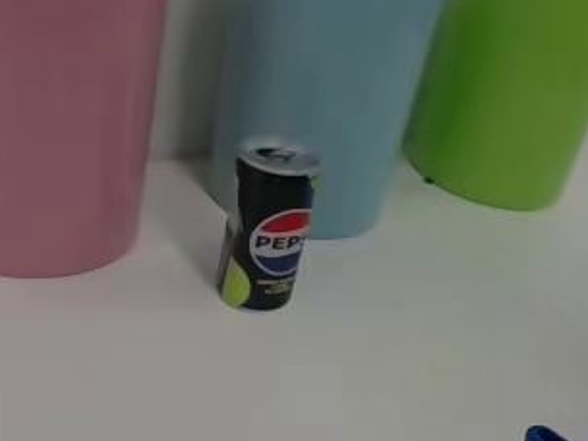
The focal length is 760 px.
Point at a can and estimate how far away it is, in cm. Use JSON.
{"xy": [269, 219], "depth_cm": 46.2}
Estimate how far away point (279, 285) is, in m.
0.490
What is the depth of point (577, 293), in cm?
57.7
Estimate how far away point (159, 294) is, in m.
0.499
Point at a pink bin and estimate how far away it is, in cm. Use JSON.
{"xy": [35, 47], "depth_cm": 41.6}
